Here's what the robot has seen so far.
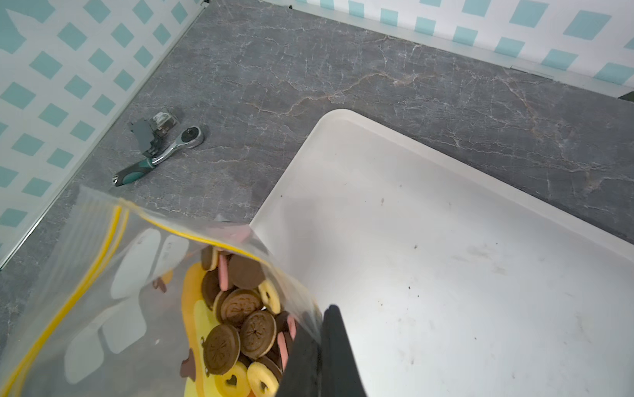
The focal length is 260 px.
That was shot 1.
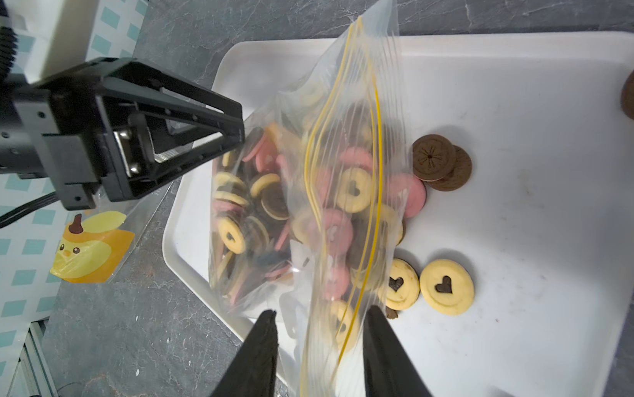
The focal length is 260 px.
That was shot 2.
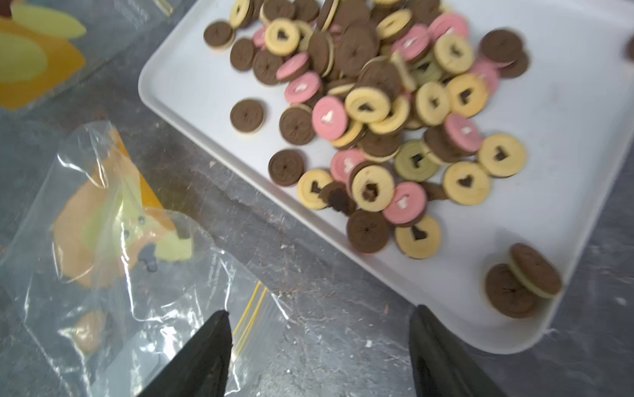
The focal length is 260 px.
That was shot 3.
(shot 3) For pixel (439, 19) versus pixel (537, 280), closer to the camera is pixel (537, 280).
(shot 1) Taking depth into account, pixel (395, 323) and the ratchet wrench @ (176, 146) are 37 cm apart.
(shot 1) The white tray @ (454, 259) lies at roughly 28 cm from the camera.
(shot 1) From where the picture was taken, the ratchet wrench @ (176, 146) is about 39 cm away.
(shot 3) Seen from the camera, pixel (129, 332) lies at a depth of 21 cm.
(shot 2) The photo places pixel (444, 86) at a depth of 19 cm.
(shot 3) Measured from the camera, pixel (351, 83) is 20 cm away.
